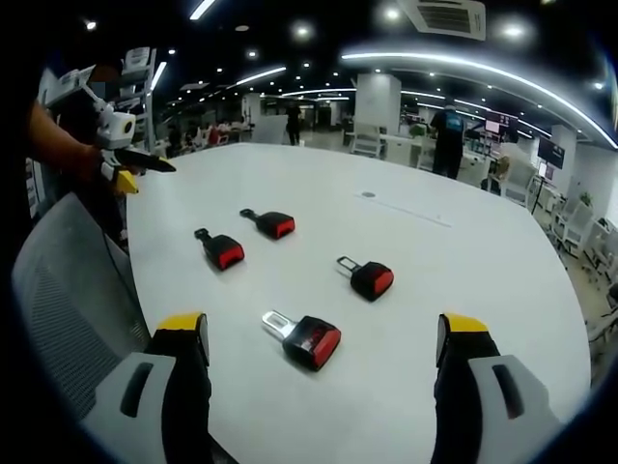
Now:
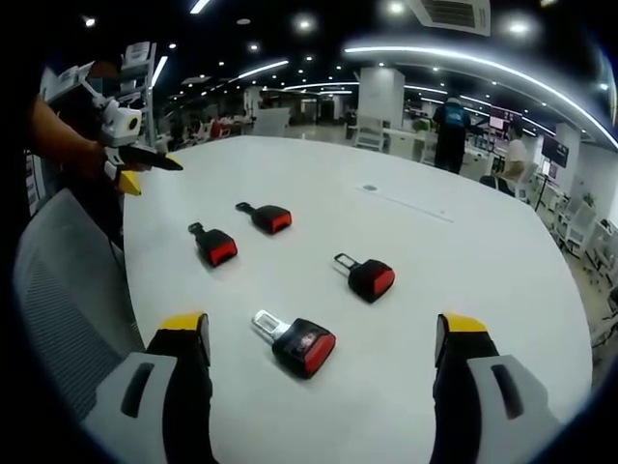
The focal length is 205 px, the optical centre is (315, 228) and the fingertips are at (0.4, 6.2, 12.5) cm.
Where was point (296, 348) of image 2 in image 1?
[305, 342]
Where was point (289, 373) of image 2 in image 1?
[298, 367]
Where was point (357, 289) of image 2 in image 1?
[359, 289]
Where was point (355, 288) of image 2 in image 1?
[357, 288]
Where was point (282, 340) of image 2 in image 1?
[292, 336]
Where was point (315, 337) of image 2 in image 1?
[322, 332]
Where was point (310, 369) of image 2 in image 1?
[318, 362]
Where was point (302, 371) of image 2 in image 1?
[311, 364]
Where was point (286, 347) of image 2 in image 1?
[296, 342]
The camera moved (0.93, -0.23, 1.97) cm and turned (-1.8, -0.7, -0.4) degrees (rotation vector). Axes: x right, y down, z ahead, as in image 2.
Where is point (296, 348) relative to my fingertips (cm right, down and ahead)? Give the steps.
Same point in image 1: (305, 342)
Lens distortion: too large to triangulate
Depth by eye: about 16.6 cm
Right of the camera: about -1.8 cm
Down from the camera: about 11.1 cm
From the fingertips = (right, down, depth) - fingertips = (-1.8, 11.1, 16.6) - (0.4, 6.2, 12.5) = (-2.2, 4.9, 4.1) cm
Would closing now pinch that exact spot? no
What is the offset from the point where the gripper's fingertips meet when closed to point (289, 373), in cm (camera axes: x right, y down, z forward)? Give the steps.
Same point in image 1: (298, 367)
Lens distortion: too large to triangulate
Depth by eye: about 16.5 cm
Right of the camera: about -2.6 cm
Down from the camera: about 14.4 cm
From the fingertips = (right, down, depth) - fingertips = (-2.6, 14.4, 16.5) - (0.4, 6.2, 12.5) = (-3.0, 8.2, 4.0) cm
Would closing now pinch that exact spot? no
